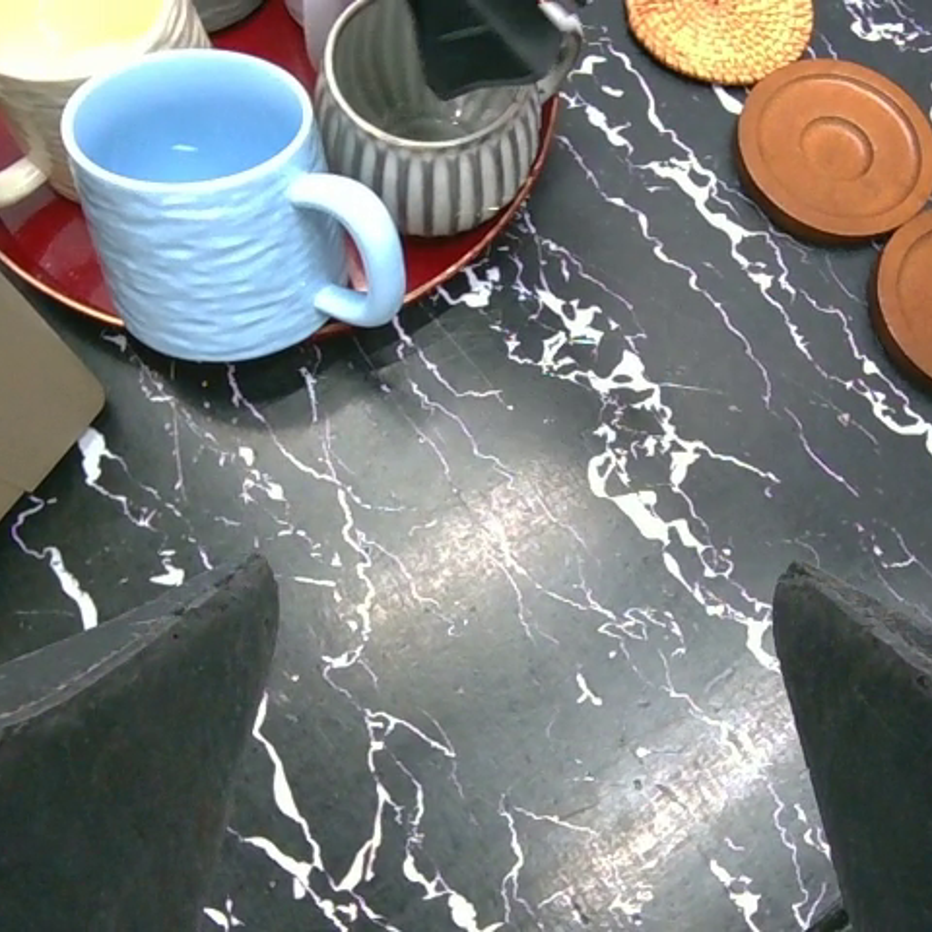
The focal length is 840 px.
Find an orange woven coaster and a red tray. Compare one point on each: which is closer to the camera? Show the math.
Orange woven coaster: at (719, 39), depth ~ 46.1 cm
Red tray: at (39, 241), depth ~ 39.4 cm
Compare the depths: 39.4 < 46.1
Closer to the camera: red tray
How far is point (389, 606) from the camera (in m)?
0.368
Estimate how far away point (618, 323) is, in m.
0.414
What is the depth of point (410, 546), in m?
0.376
